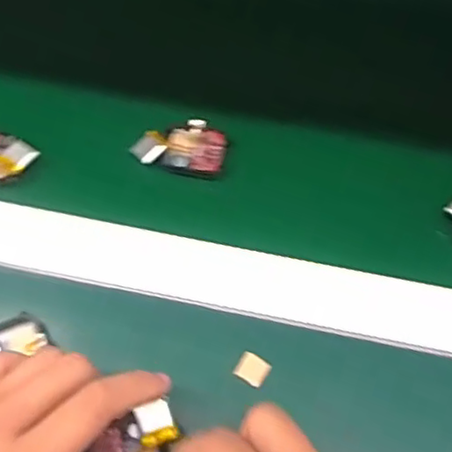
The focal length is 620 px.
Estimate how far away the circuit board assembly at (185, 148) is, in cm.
41.8
